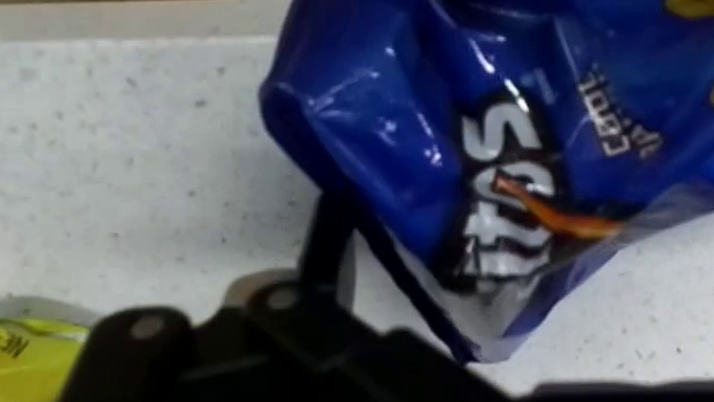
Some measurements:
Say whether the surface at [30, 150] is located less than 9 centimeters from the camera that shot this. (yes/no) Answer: no
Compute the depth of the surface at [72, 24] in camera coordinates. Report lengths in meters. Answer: 0.200 meters
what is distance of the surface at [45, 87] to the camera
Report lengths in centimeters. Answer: 19.6 centimeters
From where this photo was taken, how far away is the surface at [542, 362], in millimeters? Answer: 240 millimeters
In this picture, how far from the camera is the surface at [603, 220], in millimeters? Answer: 135 millimeters
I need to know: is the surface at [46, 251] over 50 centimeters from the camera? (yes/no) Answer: no
